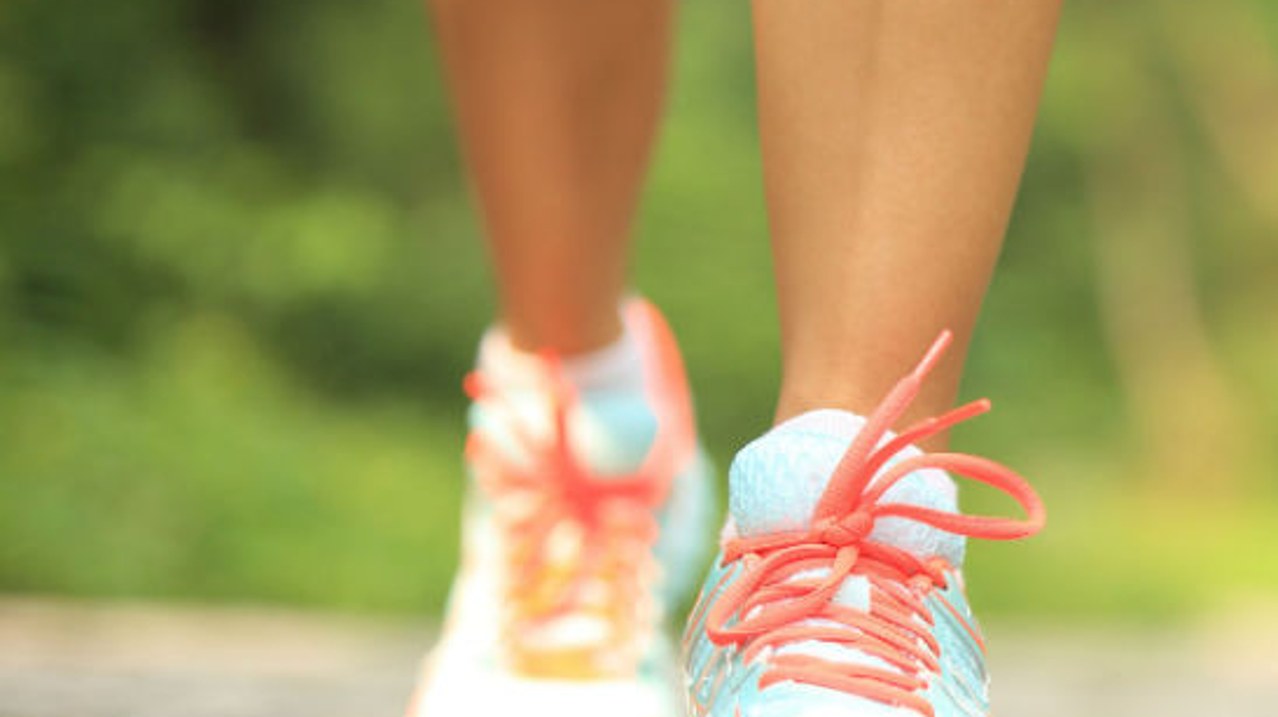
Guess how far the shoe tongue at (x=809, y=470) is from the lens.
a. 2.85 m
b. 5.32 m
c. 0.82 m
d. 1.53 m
c
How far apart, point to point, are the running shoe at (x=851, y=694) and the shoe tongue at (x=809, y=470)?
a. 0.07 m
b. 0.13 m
a
